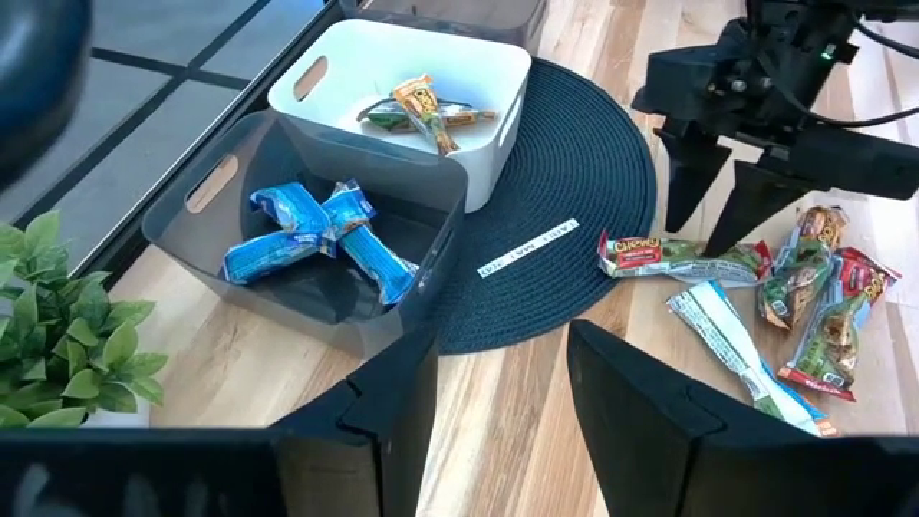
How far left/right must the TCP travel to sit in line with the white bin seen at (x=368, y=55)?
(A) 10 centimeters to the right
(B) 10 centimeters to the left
B
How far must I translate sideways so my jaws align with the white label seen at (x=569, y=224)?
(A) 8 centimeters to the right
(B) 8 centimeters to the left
A
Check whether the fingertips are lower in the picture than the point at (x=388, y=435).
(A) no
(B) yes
A
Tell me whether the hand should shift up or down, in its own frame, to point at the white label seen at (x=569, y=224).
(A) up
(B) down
B
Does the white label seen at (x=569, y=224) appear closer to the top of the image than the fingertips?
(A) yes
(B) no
A
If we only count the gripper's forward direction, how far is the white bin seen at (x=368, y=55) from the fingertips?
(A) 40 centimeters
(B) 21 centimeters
A
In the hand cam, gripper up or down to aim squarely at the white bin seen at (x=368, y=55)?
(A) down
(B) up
B
